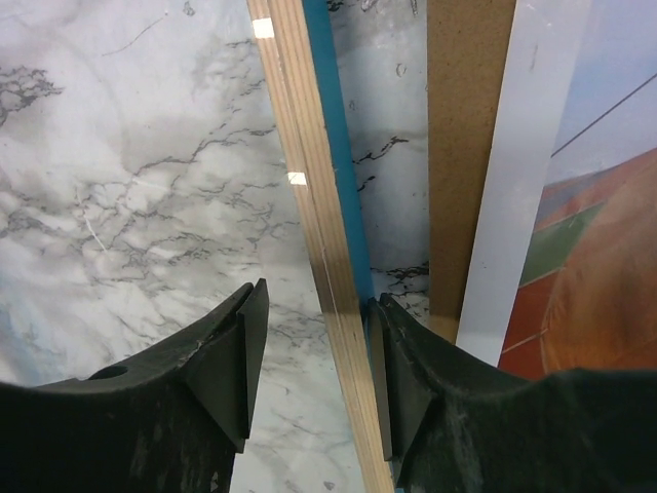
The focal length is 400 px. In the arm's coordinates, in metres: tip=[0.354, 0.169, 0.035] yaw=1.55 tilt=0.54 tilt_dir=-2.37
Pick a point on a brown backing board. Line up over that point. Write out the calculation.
Brown backing board: pixel (468, 31)
Going straight down, the gripper lands at: (316, 300)
Gap right in the image ≈ 0.041 m
Gap up in the image ≈ 0.088 m
Image right, in the arm's axes = (cos(yaw), sin(yaw)) = (cos(1.55), sin(1.55)) = (0.021, 1.000)
Image up, in the arm's axes = (-sin(yaw), cos(yaw)) = (-1.000, 0.021)
Move = gap right * image right + gap up * image up = 0.041 * (0.021, 1.000) + 0.088 * (-1.000, 0.021) = (-0.087, 0.043) m
New position = tip + move = (0.354, 0.169) + (-0.087, 0.043) = (0.267, 0.212) m
Length of the move = sqrt((-0.087)^2 + 0.043^2) = 0.097 m
Already lined up (within 0.02 m)? 0.097 >= 0.02, so no
